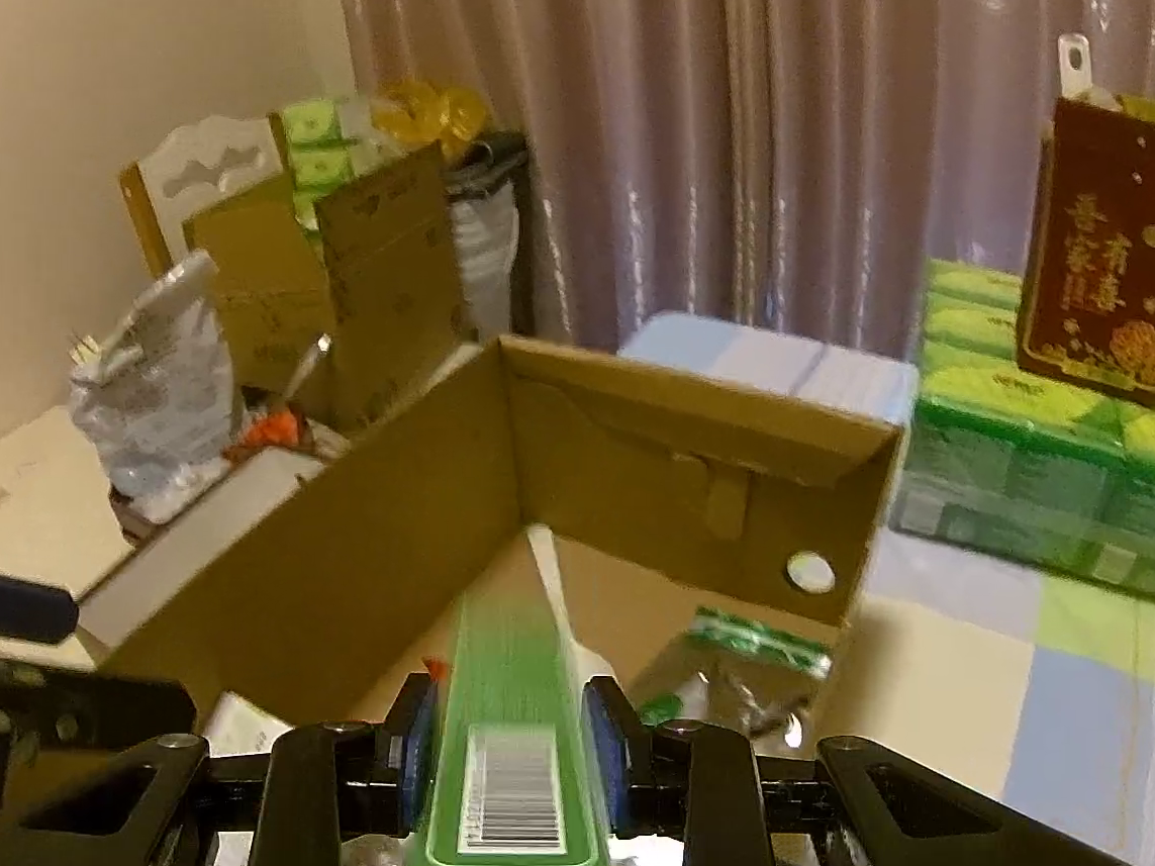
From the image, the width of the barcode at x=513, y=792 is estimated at 1.4 centimeters.
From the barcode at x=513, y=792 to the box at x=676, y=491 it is 29.2 centimeters.
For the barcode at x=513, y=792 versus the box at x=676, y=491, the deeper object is the box.
